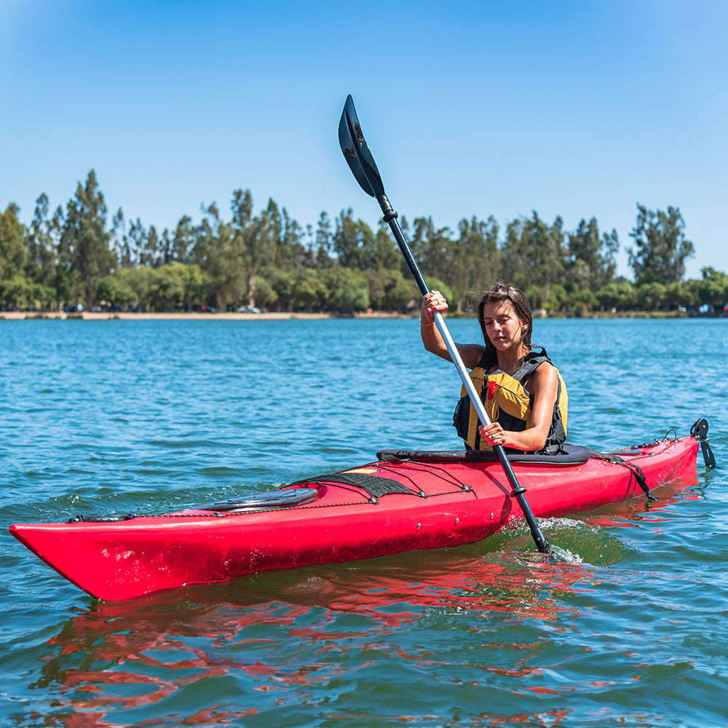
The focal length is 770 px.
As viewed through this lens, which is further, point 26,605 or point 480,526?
point 480,526

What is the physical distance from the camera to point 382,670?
3504 millimetres

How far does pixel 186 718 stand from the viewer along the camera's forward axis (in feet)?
10.2

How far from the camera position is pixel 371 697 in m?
3.28

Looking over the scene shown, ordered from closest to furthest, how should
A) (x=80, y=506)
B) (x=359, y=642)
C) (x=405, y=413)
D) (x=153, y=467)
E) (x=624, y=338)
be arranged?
(x=359, y=642) → (x=80, y=506) → (x=153, y=467) → (x=405, y=413) → (x=624, y=338)

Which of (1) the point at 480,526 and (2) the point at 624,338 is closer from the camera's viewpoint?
(1) the point at 480,526

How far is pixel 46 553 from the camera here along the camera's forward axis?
378 centimetres

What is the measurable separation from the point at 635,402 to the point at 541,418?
9.39 meters

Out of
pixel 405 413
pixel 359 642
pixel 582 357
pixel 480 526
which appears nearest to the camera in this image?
pixel 359 642

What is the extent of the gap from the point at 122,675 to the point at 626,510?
13.7 feet

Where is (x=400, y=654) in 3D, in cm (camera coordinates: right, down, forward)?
(17, 138, 366)

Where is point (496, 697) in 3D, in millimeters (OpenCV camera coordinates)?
(559, 1410, 3268)

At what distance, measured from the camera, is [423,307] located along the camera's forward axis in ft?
16.4

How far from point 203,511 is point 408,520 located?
127 centimetres

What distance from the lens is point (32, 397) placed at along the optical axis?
541 inches

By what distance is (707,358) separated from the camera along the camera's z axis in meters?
27.0

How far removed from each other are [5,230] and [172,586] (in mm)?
75650

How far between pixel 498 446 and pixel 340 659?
182 centimetres

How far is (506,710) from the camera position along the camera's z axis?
3168 mm

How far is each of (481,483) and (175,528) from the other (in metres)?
2.04

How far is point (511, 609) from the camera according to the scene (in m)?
4.19

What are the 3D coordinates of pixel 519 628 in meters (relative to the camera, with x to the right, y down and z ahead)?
(0.79, 1.35, 3.94)
